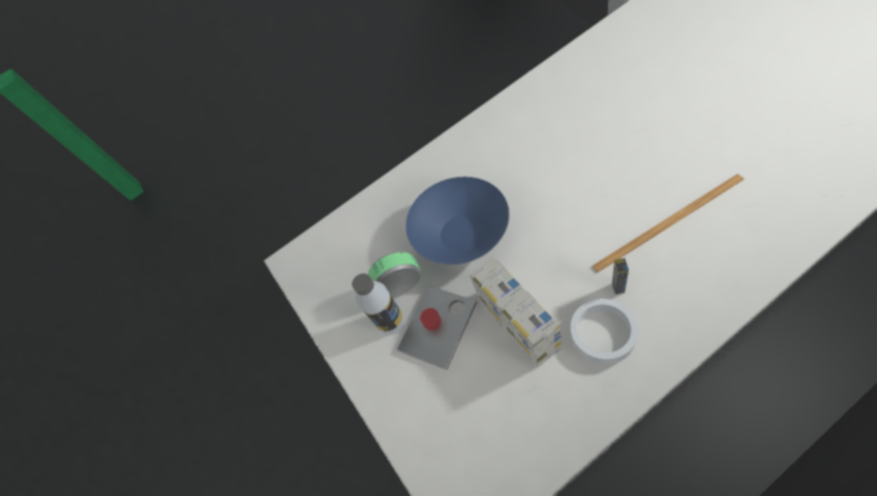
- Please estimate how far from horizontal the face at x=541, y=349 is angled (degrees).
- approximately 90°
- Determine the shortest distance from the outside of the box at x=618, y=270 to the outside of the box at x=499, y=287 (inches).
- approximately 5 inches
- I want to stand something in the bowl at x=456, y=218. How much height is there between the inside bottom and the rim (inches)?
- approximately 2 inches
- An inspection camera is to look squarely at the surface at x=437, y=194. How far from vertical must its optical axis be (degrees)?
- approximately 48°
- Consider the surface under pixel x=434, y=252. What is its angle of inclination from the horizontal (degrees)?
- approximately 41°
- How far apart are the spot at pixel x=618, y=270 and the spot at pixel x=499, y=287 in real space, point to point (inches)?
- approximately 7 inches
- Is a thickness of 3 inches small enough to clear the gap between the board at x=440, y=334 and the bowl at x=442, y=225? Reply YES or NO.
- NO
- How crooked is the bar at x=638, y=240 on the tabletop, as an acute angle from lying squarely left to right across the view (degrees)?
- approximately 29°
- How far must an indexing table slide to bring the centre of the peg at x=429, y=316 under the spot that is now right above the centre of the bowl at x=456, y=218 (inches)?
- approximately 7 inches
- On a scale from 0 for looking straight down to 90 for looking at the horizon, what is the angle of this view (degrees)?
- approximately 34°
